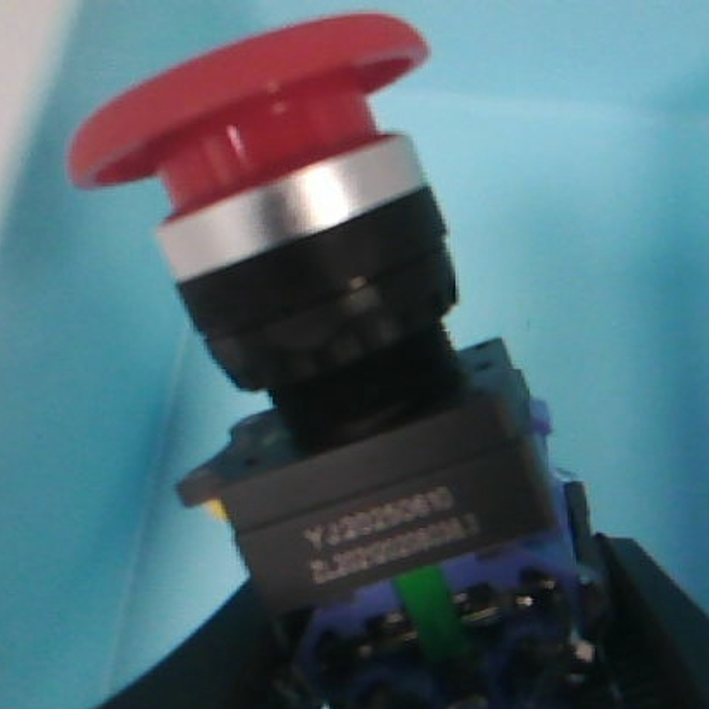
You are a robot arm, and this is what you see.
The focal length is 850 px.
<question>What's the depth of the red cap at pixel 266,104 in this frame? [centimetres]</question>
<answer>That's 8.0 cm.</answer>
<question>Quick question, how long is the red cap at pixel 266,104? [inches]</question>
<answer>1.5 in end to end.</answer>
